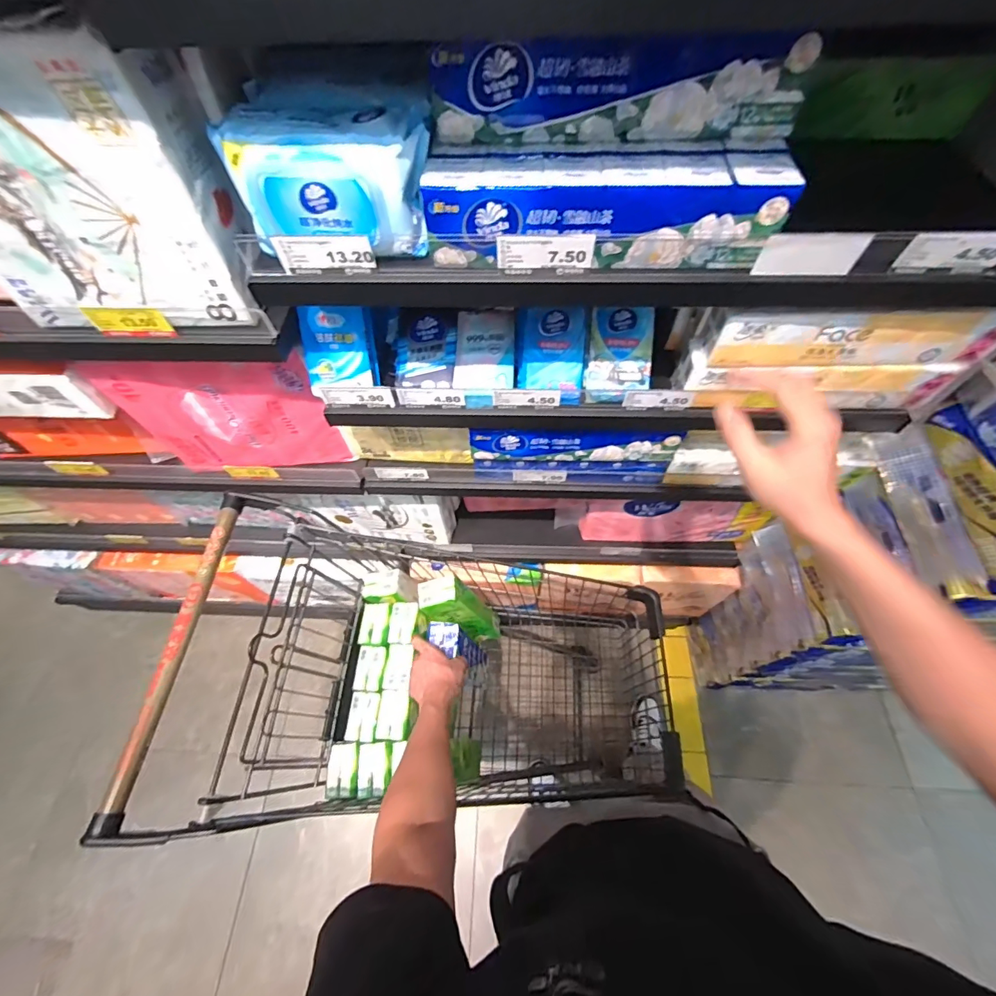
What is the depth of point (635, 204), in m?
0.383
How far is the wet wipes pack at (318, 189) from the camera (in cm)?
41.0
